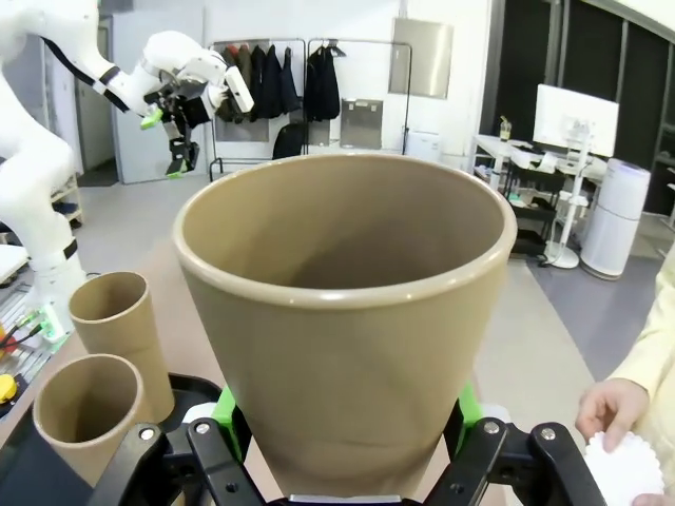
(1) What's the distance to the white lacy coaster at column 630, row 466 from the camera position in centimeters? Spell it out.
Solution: Twenty-five centimetres
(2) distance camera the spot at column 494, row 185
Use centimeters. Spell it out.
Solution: Two hundred fifty-five centimetres
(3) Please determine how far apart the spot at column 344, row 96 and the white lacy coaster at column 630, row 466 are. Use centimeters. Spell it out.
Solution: Three hundred seventy-nine centimetres
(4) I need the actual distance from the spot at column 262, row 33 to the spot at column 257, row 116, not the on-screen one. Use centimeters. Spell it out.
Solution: Eighty-seven centimetres
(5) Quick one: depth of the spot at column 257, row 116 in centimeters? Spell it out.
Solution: Three hundred fifty-three centimetres
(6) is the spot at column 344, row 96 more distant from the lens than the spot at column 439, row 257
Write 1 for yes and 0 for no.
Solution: 1
